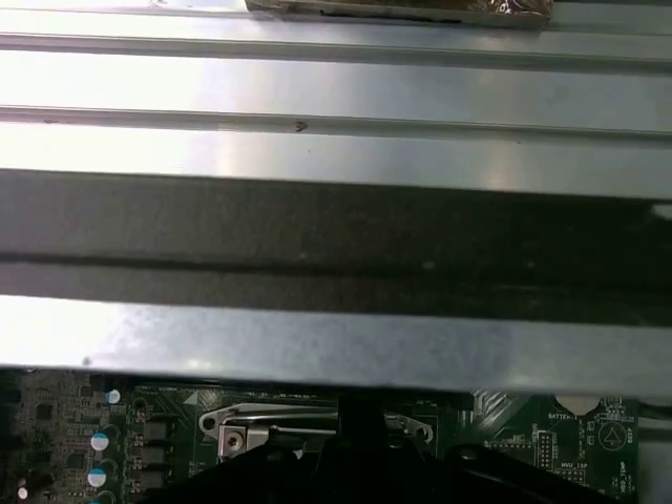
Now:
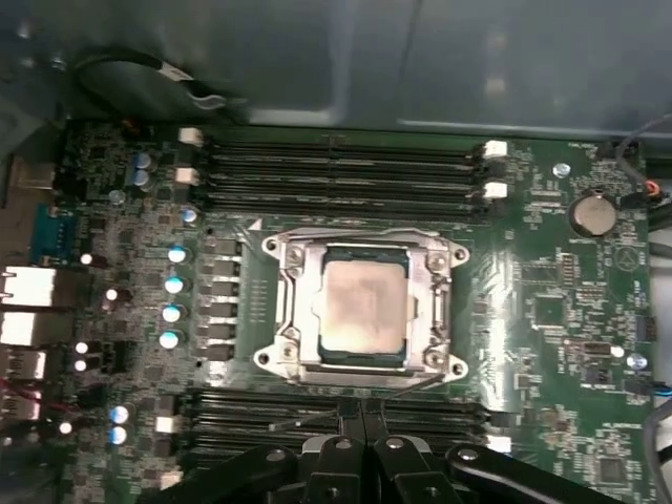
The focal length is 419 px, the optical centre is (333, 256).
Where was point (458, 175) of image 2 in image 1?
hidden
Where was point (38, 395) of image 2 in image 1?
out of view
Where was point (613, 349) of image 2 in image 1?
out of view
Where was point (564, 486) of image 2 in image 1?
on the gripper
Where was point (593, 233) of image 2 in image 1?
[574, 413]
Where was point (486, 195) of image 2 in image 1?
hidden
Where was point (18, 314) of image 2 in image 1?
out of view
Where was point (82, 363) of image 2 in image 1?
out of view
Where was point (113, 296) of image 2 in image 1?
[25, 495]
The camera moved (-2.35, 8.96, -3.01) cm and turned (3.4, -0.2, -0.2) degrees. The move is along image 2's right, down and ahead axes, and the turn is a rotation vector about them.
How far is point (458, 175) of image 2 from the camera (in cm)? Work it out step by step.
In image 1: hidden, so can't triangulate
Depth ~ 20.9 cm
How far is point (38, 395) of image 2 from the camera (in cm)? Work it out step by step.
In image 1: out of view, so can't triangulate
Depth ~ 18.7 cm
